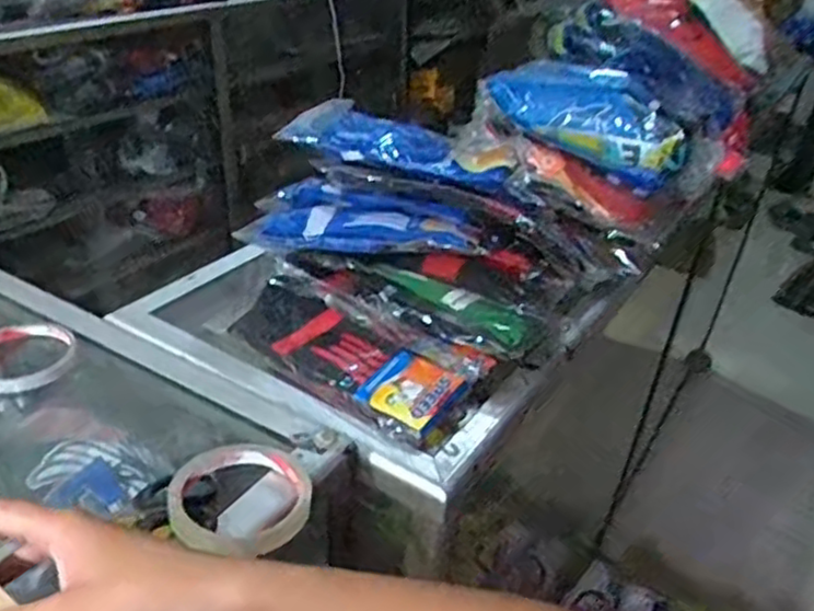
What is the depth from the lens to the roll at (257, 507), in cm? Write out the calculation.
Edges: (166, 500), (311, 500)
Physical span across the line of sight ≈ 9.6 cm
Span in the image = 311 − 166 = 145 px
Focal length ≈ 750 px
Depth = focal length × physical span ÷ span in the image = 750 × 9.6 ÷ 145 = 49.7 cm
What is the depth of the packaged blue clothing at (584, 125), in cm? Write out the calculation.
Edges: (487, 77), (681, 169)
Physical span across the line of sight ≈ 27.3 cm
Span in the image = √((681 − 487)² + (169 − 77)²) = 215 px
Depth = focal length × physical span ÷ span in the image = 750 × 27.3 ÷ 215 = 95.2 cm
